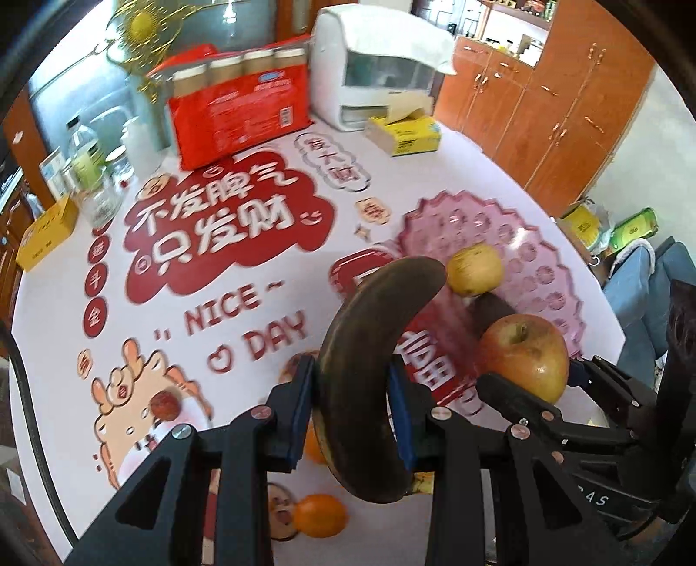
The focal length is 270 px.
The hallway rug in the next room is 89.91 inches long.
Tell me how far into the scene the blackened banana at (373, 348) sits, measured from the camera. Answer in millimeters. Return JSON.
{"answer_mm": 109}

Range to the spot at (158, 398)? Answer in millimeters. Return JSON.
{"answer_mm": 197}

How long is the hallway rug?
89.91 inches

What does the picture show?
A black gripper holds a dark, curved, banana-like object over a white table with printed red designs, fruit, a pink scalloped dish and household items.

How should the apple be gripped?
Gently around its sides, to avoid bruising

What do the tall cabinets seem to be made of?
Reddish-brown wood

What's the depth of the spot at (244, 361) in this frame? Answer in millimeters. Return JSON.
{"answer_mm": 254}

